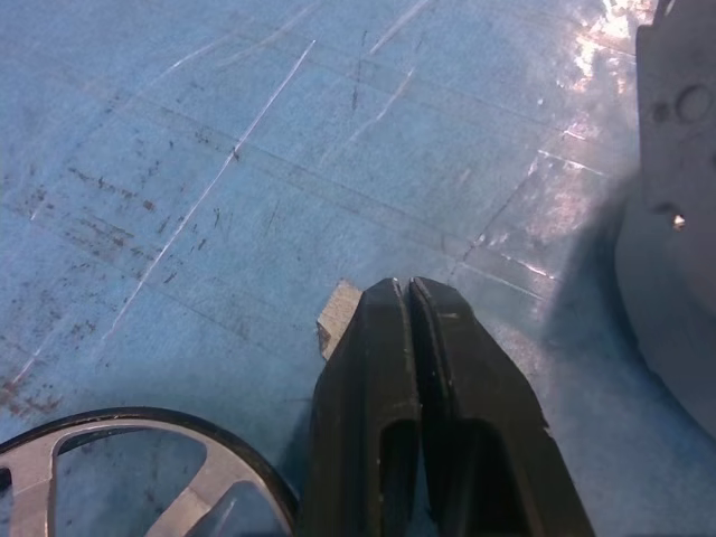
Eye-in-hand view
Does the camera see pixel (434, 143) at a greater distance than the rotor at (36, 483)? yep
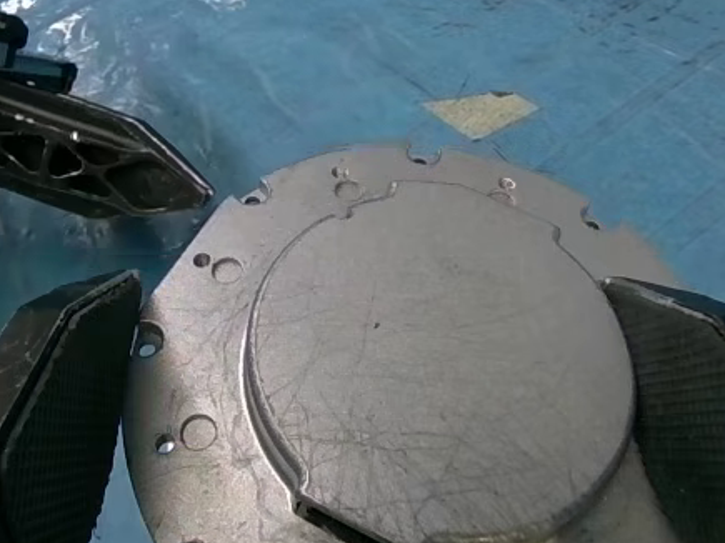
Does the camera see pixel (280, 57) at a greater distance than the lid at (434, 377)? yep
